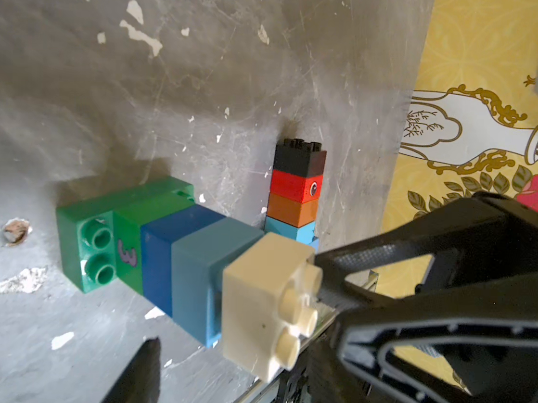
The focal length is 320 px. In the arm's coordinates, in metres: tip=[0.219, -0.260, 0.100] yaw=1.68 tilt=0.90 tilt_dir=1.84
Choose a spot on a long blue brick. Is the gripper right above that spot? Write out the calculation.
Long blue brick: pixel (168, 229)
Where the gripper would land: (103, 268)
Gap right in the image ≈ 0.015 m
Gap up in the image ≈ 0.019 m
Image right, in the arm's axes = (cos(yaw), sin(yaw)) = (cos(1.68), sin(1.68)) = (-0.109, 0.994)
Image up, in the arm's axes = (-sin(yaw), cos(yaw)) = (-0.994, -0.109)
Move = gap right × image right + gap up × image up = 0.015 × (-0.109, 0.994) + 0.019 × (-0.994, -0.109) = (-0.021, 0.013) m
Goal = tip + move = (0.219, -0.260) + (-0.021, 0.013) = (0.198, -0.247) m
Length of the move = √((-0.021)² + 0.013²) = 0.025 m
Lined up (within 0.02 m)? 0.025 ≥ 0.02, so no
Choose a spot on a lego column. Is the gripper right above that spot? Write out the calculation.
Lego column: pixel (300, 157)
Where the gripper would land: (103, 268)
Gap right in the image ≈ 0.166 m
Gap up in the image ≈ 0.008 m
Image right, in the arm's axes = (cos(yaw), sin(yaw)) = (cos(1.68), sin(1.68)) = (-0.109, 0.994)
Image up, in the arm's axes = (-sin(yaw), cos(yaw)) = (-0.994, -0.109)
Move = gap right × image right + gap up × image up = 0.166 × (-0.109, 0.994) + 0.008 × (-0.994, -0.109) = (-0.026, 0.164) m
Goal = tip + move = (0.219, -0.260) + (-0.026, 0.164) = (0.193, -0.096) m
Length of the move = √((-0.026)² + 0.164²) = 0.166 m
Lined up (within 0.02 m)? 0.166 ≥ 0.02, so no
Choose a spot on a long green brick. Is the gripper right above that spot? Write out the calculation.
Long green brick: pixel (88, 243)
Where the gripper would land: (103, 268)
Gap right in the image ≈ -0.004 m
Gap up in the image ≈ 0.012 m
Image right, in the arm's axes = (cos(yaw), sin(yaw)) = (cos(1.68), sin(1.68)) = (-0.109, 0.994)
Image up, in the arm's axes = (-sin(yaw), cos(yaw)) = (-0.994, -0.109)
Move = gap right × image right + gap up × image up = -0.004 × (-0.109, 0.994) + 0.012 × (-0.994, -0.109) = (-0.011, -0.005) m
Goal = tip + move = (0.219, -0.260) + (-0.011, -0.005) = (0.208, -0.265) m
Length of the move = √((-0.011)² + (-0.005)²) = 0.012 m
Lined up (within 0.02 m)? 0.012 < 0.02, so yes
